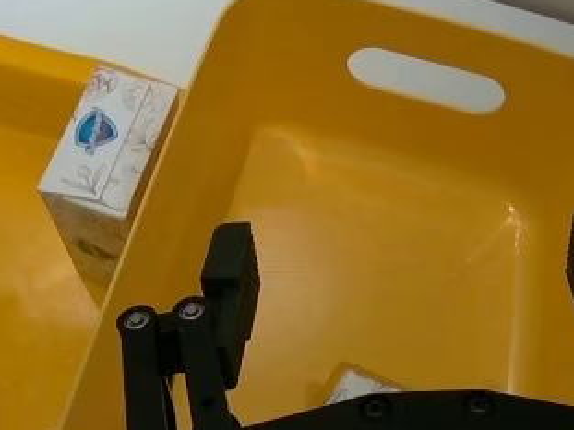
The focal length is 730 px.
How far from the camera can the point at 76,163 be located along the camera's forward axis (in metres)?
0.29

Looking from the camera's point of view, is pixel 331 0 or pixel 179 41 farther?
pixel 179 41

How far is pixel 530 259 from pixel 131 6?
28.0 cm

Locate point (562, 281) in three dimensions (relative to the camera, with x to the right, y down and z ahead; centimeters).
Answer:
(14.4, 3.5, 36.9)

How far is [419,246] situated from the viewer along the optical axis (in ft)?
1.32

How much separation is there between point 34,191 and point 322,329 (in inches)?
6.44

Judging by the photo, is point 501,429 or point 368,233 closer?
point 501,429

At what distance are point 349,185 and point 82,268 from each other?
147 millimetres

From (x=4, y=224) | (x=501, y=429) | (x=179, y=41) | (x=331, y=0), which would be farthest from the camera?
(x=179, y=41)

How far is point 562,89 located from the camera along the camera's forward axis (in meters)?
0.33

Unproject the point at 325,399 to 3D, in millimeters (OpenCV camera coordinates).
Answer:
(20, 92, 368)

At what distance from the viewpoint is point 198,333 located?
0.16 meters

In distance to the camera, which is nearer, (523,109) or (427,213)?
(523,109)

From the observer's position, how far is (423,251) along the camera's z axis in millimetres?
402

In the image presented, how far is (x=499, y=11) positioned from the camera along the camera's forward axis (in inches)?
18.55

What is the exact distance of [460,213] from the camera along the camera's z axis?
41.2cm

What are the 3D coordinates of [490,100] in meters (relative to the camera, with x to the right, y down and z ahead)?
(0.129, -0.072, 0.445)

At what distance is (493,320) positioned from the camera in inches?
15.42

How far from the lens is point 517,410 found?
0.12 meters

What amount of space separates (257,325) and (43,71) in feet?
0.52

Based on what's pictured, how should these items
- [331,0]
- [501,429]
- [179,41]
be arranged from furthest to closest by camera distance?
1. [179,41]
2. [331,0]
3. [501,429]

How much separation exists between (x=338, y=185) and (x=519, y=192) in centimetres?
10.5

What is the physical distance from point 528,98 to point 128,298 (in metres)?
0.20
